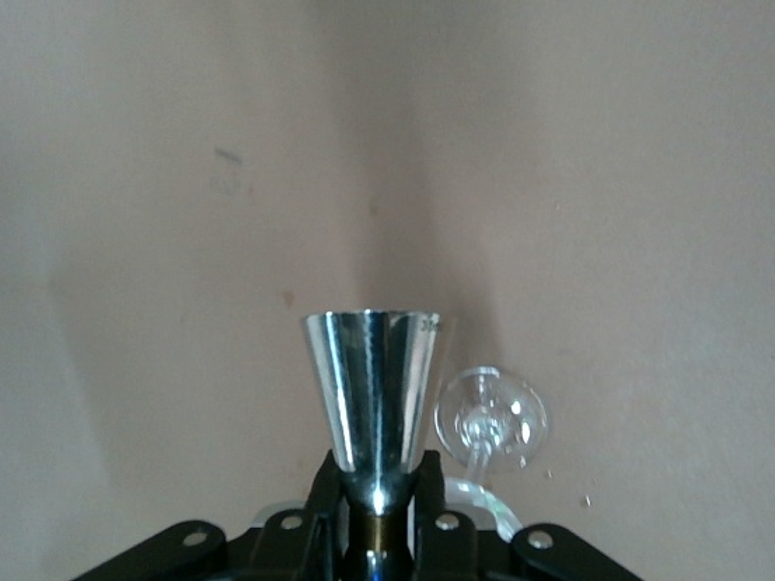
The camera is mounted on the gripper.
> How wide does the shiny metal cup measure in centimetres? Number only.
2.7
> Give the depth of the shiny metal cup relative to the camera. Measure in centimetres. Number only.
12.5
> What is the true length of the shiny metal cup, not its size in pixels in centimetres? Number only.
4.4
